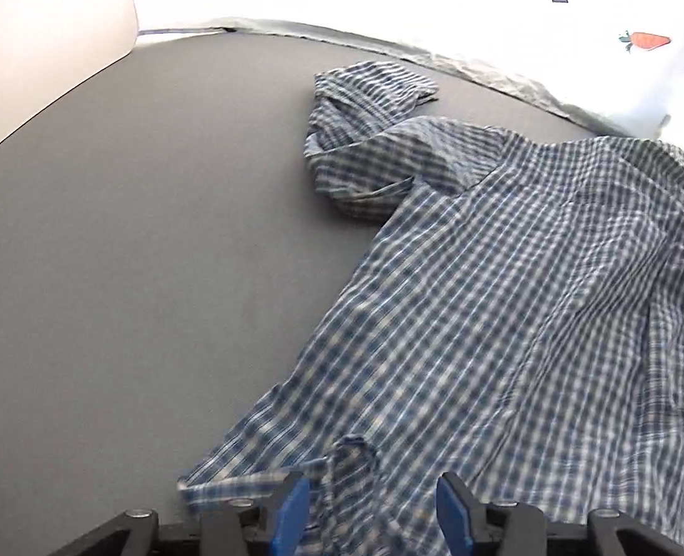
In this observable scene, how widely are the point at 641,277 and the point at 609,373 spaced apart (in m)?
0.12

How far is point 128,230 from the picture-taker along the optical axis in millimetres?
324

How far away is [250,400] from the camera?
0.24 meters

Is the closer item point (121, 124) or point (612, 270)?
point (612, 270)

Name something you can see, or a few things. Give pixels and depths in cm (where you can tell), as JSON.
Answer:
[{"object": "pale flat panel", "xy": [10, 42]}, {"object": "dark grey tabletop", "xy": [90, 293], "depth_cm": 28.4}, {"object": "blue-and-white checked shirt", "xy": [497, 306], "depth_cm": 29.9}]

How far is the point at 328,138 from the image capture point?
1.348 ft

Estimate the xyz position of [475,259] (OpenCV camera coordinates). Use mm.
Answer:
(94, -15, 327)

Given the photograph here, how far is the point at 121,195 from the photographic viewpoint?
0.35 meters

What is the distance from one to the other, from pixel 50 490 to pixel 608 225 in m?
0.45

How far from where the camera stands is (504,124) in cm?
47.3

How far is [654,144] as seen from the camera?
391 mm

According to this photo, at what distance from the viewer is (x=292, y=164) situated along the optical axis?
38.4 cm

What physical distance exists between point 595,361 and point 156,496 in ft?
0.91

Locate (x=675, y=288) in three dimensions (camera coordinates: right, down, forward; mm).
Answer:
(287, -6, 333)

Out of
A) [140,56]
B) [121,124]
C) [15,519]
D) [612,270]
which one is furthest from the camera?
[140,56]

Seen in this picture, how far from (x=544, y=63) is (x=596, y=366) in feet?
1.55

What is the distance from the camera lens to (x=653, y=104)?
0.50 metres

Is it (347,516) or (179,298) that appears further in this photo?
(179,298)
